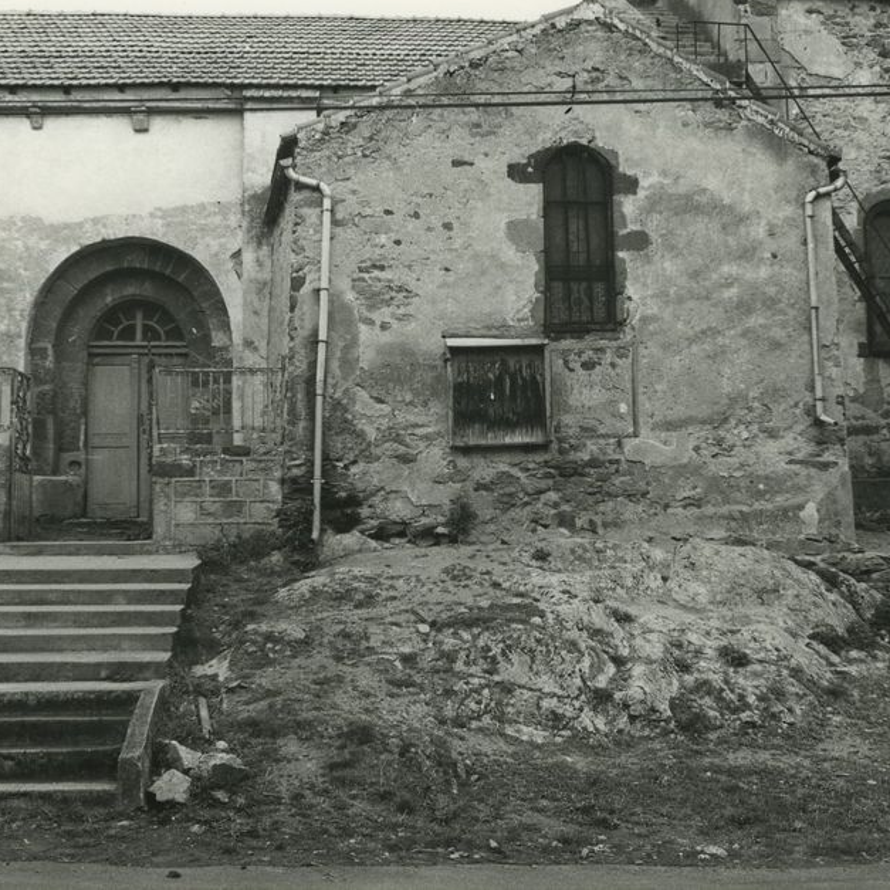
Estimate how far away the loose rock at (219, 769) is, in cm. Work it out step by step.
Edges: (195, 771), (249, 771)
Actual size ≈ 34.2 cm
Size in pixels = 249 − 195 = 54 px
Focal length ≈ 1370 px
Depth = focal length × actual size / size in pixels = 1370 × 34.2 / 54 = 867.7 cm
